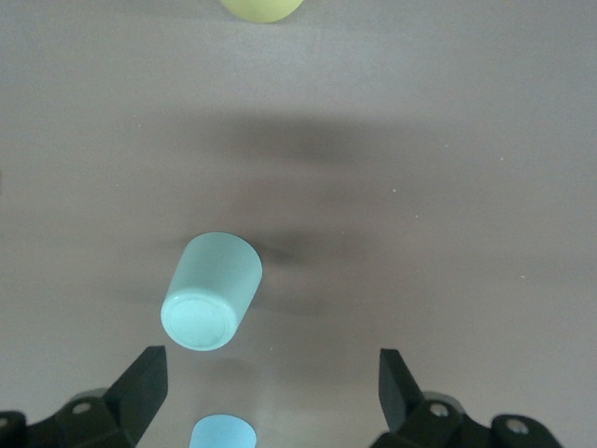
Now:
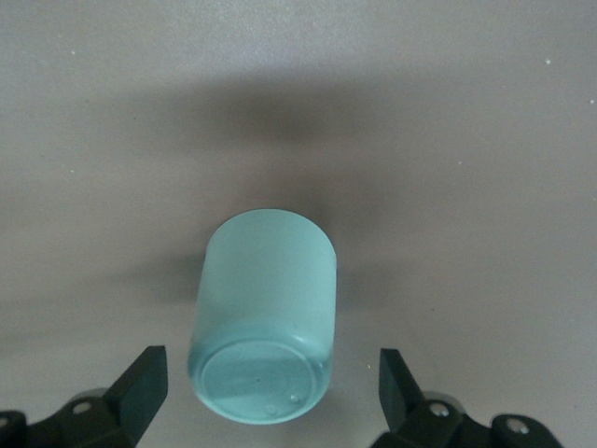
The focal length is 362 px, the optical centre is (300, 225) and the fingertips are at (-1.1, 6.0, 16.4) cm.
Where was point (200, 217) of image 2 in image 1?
[185, 226]
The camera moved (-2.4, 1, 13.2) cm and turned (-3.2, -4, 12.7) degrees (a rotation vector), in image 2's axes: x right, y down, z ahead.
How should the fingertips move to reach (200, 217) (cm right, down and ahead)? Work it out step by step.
Match in image 1: (185, 226)
Lens distortion: small, but the shift is too small to rely on once the turn is undone
Depth by eye ≈ 19.7 cm
Right of the camera = (x − centre x) × depth ÷ focal length = (200 − 300) × 19.7 ÷ 362 = -5.4 cm
Down from the camera = (y − centre y) × depth ÷ focal length = (217 − 225) × 19.7 ÷ 362 = -0.4 cm
Offset = (right, down, depth) − fingertips = (-5.4, -0.4, 19.7) − (-1.1, 6.0, 16.4) = (-4.3, -6.4, 3.3) cm
Between the fingers? no
